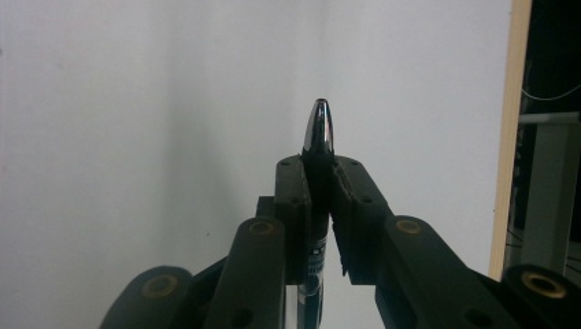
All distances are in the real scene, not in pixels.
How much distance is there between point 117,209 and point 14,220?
33 millimetres

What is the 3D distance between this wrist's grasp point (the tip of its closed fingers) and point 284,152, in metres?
0.061

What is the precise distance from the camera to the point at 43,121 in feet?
0.368

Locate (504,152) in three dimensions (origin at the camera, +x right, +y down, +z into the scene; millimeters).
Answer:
(257, -13, 353)

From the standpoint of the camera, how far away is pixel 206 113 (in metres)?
0.146

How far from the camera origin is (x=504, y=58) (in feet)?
1.028

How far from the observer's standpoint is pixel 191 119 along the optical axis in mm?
142

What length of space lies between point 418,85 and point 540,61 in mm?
1563

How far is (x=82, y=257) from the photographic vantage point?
121 mm

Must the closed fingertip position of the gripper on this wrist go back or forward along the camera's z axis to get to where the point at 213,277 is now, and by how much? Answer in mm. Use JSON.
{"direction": "back", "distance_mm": 50}

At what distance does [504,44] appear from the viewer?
311mm

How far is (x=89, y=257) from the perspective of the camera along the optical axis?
0.401ft

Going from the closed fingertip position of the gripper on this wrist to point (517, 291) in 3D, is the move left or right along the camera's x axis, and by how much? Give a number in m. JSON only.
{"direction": "right", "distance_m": 0.032}

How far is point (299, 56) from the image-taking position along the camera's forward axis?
0.570 ft

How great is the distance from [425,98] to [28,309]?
268 millimetres

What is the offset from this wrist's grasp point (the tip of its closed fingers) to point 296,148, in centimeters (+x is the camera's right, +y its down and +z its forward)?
(-0.5, -1.5, 6.3)

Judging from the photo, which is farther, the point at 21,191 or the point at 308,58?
the point at 308,58

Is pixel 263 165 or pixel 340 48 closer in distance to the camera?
pixel 263 165

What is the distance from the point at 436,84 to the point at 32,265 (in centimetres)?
28.0

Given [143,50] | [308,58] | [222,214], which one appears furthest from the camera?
[308,58]

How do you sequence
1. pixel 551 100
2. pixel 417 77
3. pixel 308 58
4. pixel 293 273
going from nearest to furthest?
1. pixel 293 273
2. pixel 308 58
3. pixel 417 77
4. pixel 551 100

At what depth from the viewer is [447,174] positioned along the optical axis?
10.36 inches

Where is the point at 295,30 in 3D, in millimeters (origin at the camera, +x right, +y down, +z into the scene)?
(3, -77, 171)

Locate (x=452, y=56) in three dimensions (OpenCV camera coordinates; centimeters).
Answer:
(14.3, -9.4, 26.0)

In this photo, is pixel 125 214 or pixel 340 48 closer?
pixel 125 214

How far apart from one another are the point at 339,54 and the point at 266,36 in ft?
0.172

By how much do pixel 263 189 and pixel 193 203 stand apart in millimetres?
38
